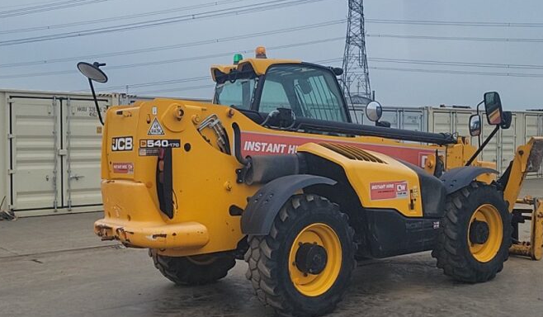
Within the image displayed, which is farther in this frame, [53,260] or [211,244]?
[53,260]

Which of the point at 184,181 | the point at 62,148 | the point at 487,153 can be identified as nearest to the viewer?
the point at 184,181

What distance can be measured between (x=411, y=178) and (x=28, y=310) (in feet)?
12.6

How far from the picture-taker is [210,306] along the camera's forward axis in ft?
18.8

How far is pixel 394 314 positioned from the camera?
5.38 metres

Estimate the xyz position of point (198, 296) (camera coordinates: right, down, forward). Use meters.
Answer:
(-0.72, 1.36, 6.12)

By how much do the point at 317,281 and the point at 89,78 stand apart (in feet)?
8.85

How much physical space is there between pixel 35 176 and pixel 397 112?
35.4 feet

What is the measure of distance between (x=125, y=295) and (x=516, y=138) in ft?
61.3

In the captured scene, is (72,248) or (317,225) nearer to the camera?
(317,225)

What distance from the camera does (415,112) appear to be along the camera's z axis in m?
19.4

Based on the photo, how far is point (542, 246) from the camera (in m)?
7.73

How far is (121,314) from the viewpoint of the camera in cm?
555

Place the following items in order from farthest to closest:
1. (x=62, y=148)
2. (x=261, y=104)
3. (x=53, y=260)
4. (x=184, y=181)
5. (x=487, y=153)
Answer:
(x=487, y=153)
(x=62, y=148)
(x=53, y=260)
(x=261, y=104)
(x=184, y=181)

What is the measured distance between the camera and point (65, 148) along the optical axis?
42.1 ft

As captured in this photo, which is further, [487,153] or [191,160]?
[487,153]

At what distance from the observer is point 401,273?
7.06 metres

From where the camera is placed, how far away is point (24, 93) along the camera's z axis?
1242 cm

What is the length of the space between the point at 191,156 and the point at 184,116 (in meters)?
0.33

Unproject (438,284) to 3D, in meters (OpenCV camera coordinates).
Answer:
(1.75, 1.32, 6.54)

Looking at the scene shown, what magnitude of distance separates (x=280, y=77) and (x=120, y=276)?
3.14 meters

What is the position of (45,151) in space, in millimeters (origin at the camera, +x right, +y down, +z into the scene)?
(-4597, -143, 12633)

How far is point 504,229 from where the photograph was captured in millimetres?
6752
